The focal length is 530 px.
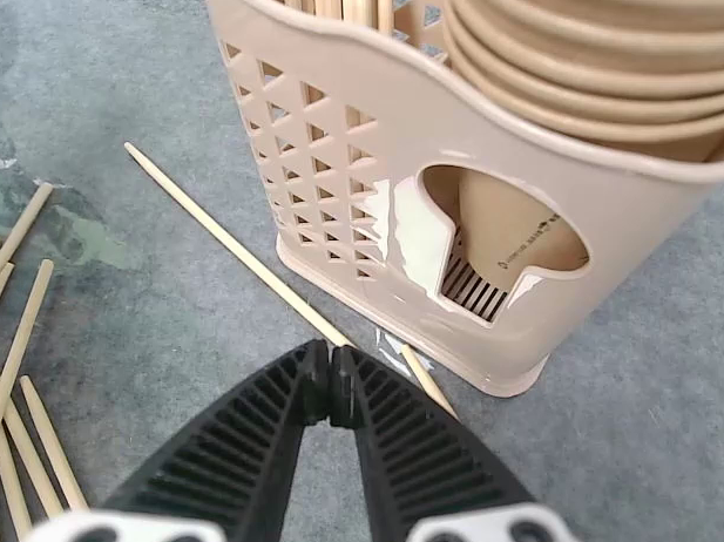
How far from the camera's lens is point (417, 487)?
0.086 m

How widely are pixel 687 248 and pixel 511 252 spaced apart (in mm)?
173

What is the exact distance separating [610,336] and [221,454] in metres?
0.215

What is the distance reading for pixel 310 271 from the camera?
0.858ft

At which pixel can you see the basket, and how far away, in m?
[371, 164], 0.155 m

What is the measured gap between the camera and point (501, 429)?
232 mm

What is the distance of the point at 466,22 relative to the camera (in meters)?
0.109

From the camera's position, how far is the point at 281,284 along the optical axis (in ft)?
0.867

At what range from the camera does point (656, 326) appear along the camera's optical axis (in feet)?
0.833

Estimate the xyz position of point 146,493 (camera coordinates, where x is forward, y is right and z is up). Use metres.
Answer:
(0.081, -0.033, -0.034)

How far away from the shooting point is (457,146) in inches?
4.89

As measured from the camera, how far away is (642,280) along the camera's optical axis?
0.266 metres

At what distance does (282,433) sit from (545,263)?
0.292 ft

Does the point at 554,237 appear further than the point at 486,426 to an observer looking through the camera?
No

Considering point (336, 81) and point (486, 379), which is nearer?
point (336, 81)

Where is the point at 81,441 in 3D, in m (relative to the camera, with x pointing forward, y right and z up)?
(0.232, -0.121, -0.074)

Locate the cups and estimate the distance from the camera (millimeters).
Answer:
[594,56], 96 millimeters

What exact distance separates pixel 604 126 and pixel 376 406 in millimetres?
72

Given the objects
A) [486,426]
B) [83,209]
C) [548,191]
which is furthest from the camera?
[83,209]
